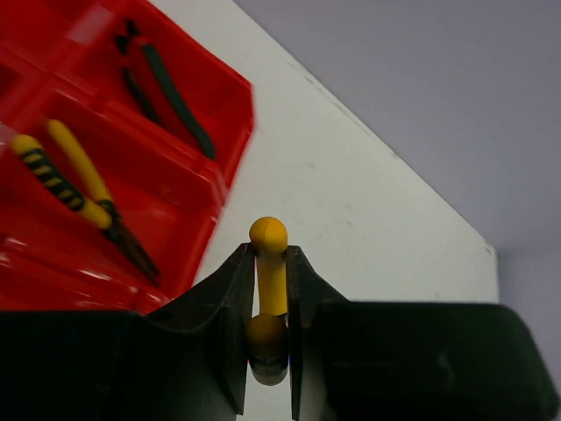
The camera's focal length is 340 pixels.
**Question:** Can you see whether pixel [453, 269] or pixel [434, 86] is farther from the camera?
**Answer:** pixel [453, 269]

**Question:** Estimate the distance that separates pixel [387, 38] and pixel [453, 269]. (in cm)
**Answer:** 47.4 cm

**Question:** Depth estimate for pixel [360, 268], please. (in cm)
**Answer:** 51.6 cm

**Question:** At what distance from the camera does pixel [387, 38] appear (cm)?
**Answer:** 48.0 cm

